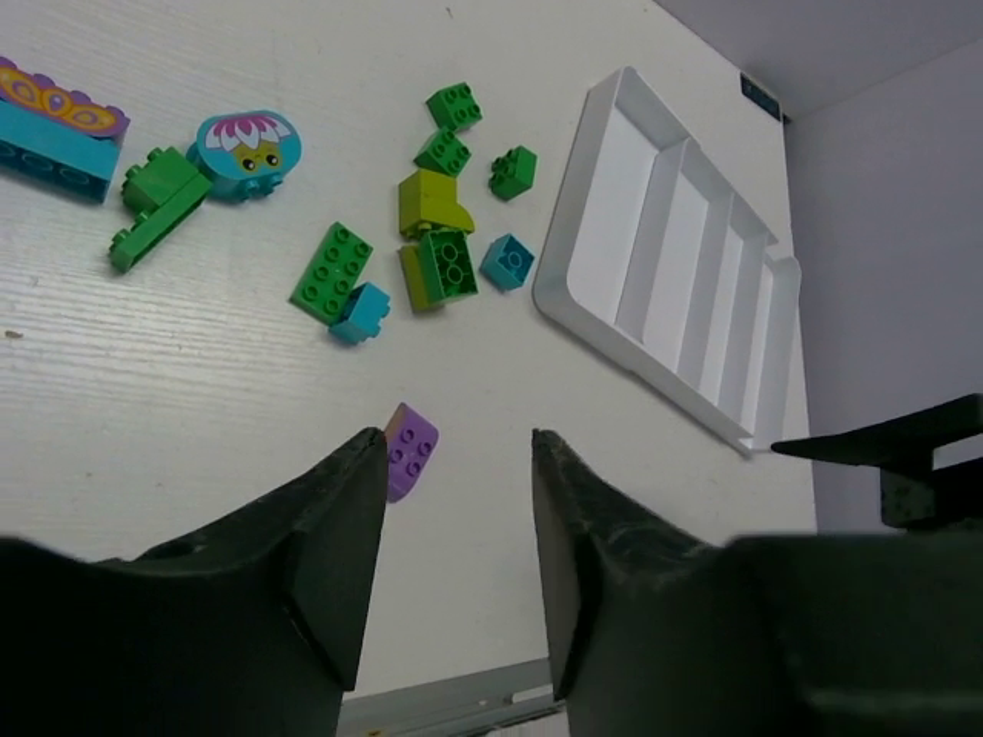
the green studded lego located at <513, 169> approach depth from the fingertips:
35.4 centimetres
the small teal lego located at <507, 264> axial distance ahead of gripper:
29.1 centimetres
lateral correction for the green studded lego located at <513, 169>:
right
the green brick located at <446, 154> distance (gripper tips):
36.0 centimetres
left or right from the gripper to the small teal lego located at <507, 264>:
right
